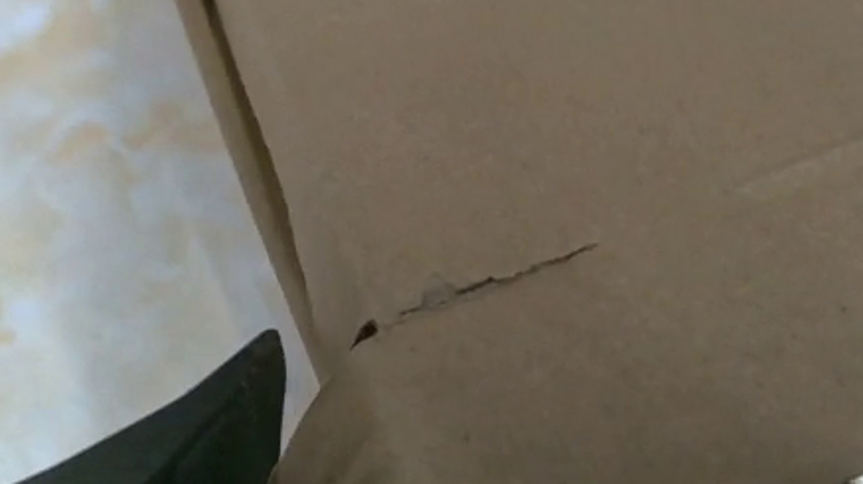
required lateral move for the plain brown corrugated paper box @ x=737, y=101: Right
